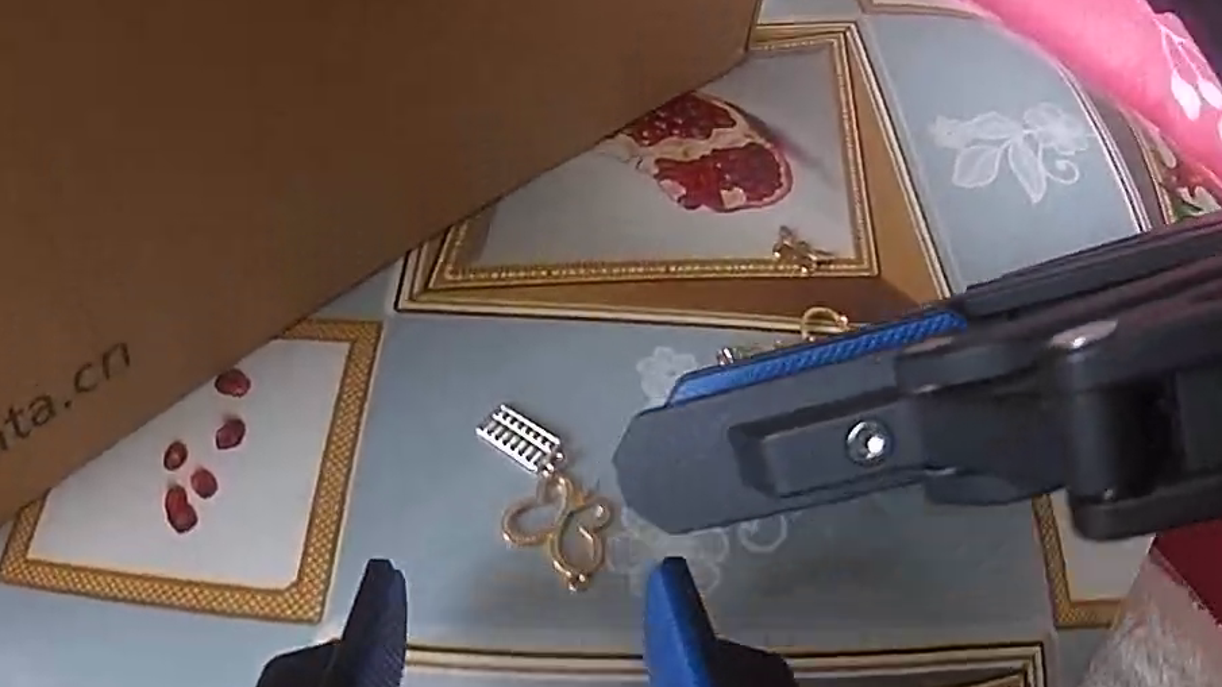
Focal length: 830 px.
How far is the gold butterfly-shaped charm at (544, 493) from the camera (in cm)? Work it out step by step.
Actual span ≈ 1.6 cm
Edges: (501, 528), (570, 474)
Span in the image = √((570 - 501)² + (528 - 474)²) = 88 px
Distance = focal length × actual span / span in the image = 830 × 1.6 / 88 = 15.1 cm
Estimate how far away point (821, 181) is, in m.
0.212
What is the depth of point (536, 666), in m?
0.132
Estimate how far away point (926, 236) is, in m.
0.200
